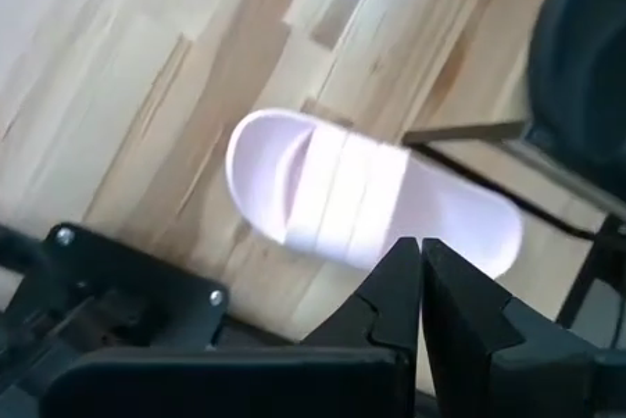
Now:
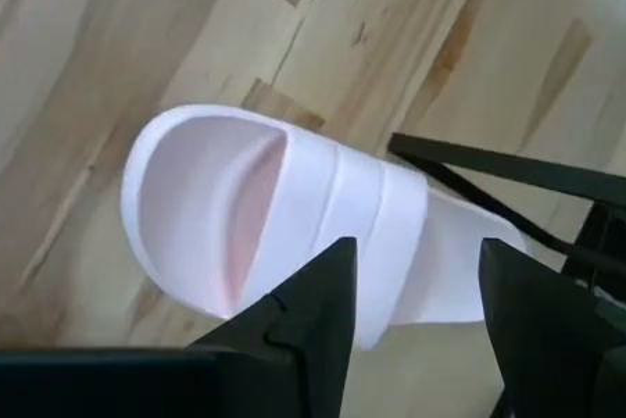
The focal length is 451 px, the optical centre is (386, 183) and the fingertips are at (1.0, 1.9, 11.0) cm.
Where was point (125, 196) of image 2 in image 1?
[227, 164]
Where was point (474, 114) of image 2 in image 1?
[475, 117]
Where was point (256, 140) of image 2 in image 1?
[301, 131]
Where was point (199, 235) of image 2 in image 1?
[269, 188]
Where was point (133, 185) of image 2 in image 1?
[233, 154]
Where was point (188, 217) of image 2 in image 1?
[263, 176]
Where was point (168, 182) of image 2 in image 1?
[252, 154]
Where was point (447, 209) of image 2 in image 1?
[451, 186]
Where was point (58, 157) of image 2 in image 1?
[197, 142]
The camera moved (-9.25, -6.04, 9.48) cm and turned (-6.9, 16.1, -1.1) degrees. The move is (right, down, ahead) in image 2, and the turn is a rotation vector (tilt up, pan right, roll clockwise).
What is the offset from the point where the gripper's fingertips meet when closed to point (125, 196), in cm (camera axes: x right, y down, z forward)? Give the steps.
Same point in image 1: (227, 164)
Lens distortion: small
Without the rotation = (227, 164) rotated by (6.9, -16.1, 1.1) degrees = (61, 96)
Shift in y = 96 - 196 = -100 px
Pixels from centre = 96 - 183 = -87 px
Depth = (focal length · move down - pixels from centre · move ahead) / shift = (451 · (-6.04) - (-87) · 9.48) / (-100) = (-2724.04 - (-824.76)) / (-100) = -1899.28 / (-100) = 19.0 cm
Right of the camera = (x - centre x) · depth / focal length = (125 - 386) · 19.0 / 451 = -11.0 cm
Down from the camera = (y - centre y) · depth / focal length = (196 - 183) · 19.0 / 451 = 0.5 cm
From the fingertips = (right, down, depth) - fingertips = (-11.0, 0.5, 19.0) - (1.0, 1.9, 11.0) = (-12.0, -1.4, 8.0) cm
Between the fingers? no
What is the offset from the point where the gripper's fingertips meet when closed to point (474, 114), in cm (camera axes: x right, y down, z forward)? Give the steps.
Same point in image 1: (475, 117)
Lens distortion: small
Without the rotation = (475, 117) rotated by (6.9, -16.1, 1.1) degrees = (349, 62)
Shift in x = 349 - 474 = -125 px
Pixels from centre = 349 - 386 = -37 px
Depth = (focal length · move right - pixels from centre · move ahead) / shift = (451 · (-9.25) - (-37) · 9.48) / (-125) = (-4171.75 - (-350.76)) / (-125) = -3820.99 / (-125) = 30.6 cm
Right of the camera = (x - centre x) · depth / focal length = (474 - 386) · 30.6 / 451 = 6.0 cm
Down from the camera = (y - centre y) · depth / focal length = (114 - 183) · 30.6 / 451 = -4.7 cm
From the fingertips = (right, down, depth) - fingertips = (6.0, -4.7, 30.6) - (1.0, 1.9, 11.0) = (5.0, -6.6, 19.6) cm
Between the fingers? no
